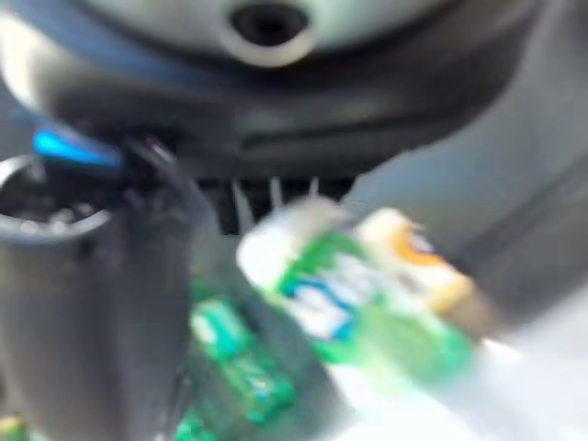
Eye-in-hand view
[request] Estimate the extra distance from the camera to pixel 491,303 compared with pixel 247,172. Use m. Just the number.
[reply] 0.071
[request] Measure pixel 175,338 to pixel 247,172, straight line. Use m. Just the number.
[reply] 0.045
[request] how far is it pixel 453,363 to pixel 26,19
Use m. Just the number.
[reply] 0.124
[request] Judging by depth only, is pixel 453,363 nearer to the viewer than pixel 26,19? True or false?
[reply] false
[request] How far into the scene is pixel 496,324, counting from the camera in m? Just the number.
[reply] 0.111
